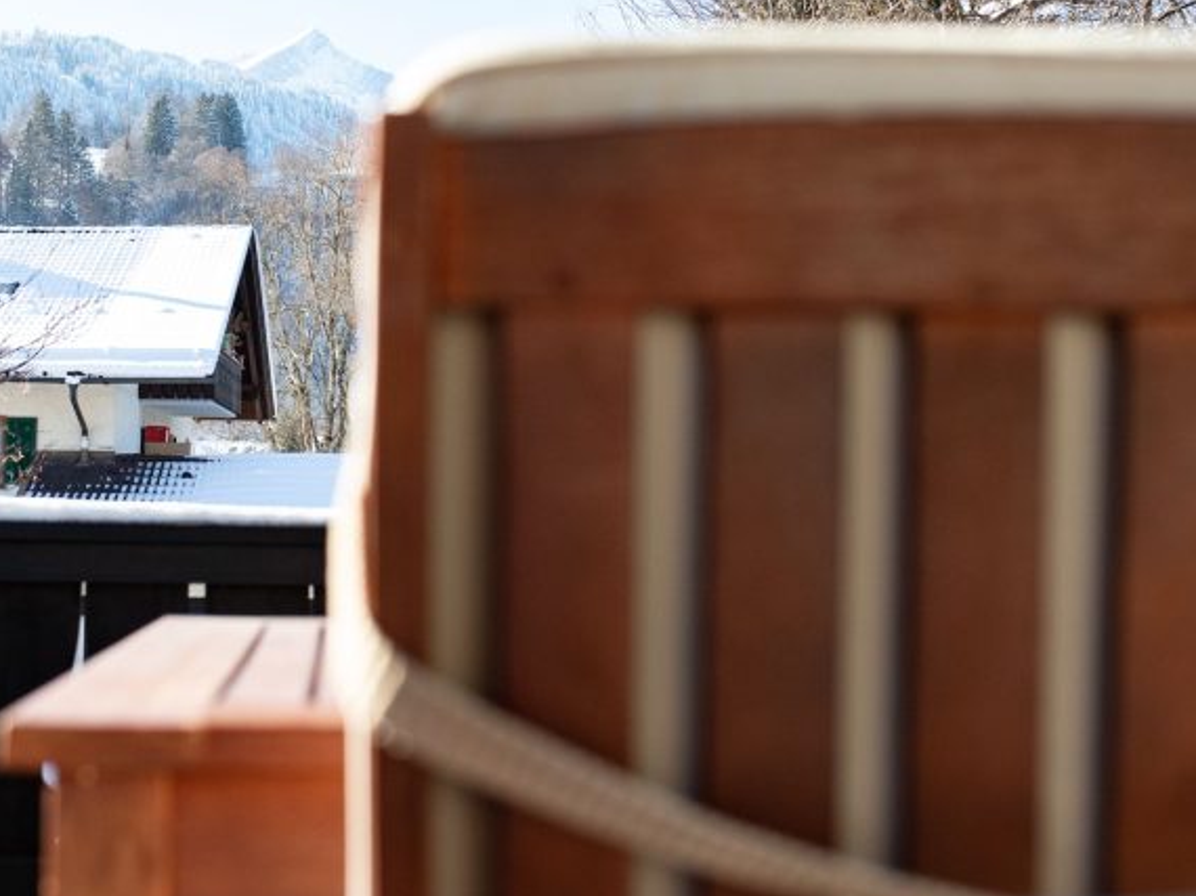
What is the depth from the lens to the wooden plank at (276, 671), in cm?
91.6
